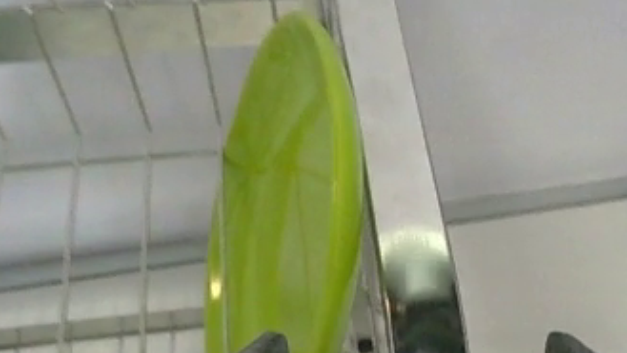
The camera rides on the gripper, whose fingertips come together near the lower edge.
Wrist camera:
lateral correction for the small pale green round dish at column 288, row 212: left
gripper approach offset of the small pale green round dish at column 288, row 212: 0.092 metres
